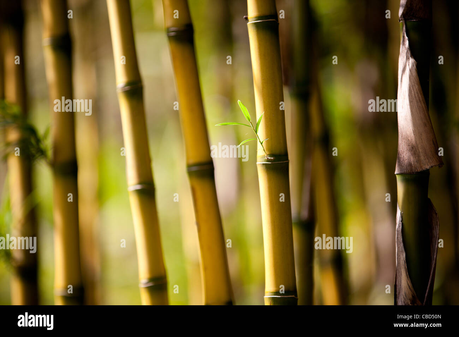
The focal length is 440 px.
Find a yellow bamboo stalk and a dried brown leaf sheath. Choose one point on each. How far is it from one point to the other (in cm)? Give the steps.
Yellow bamboo stalk: at (326, 204), depth ≈ 67.8 cm
Dried brown leaf sheath: at (413, 118), depth ≈ 49.7 cm
Difference in the image plane ≈ 12.6 cm
Depth difference = 67.8 - 49.7 = 18.1 cm
Total distance = sqrt(difference in the image plane^2 + depth difference^2) = sqrt(12.6^2 + 18.1^2) = 22.1 cm
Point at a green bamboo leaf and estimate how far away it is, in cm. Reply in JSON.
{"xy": [232, 123], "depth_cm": 57.0}
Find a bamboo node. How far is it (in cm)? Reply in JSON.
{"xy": [272, 159], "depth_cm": 55.5}
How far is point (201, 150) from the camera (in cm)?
60.3
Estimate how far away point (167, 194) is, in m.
0.716
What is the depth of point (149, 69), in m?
0.726
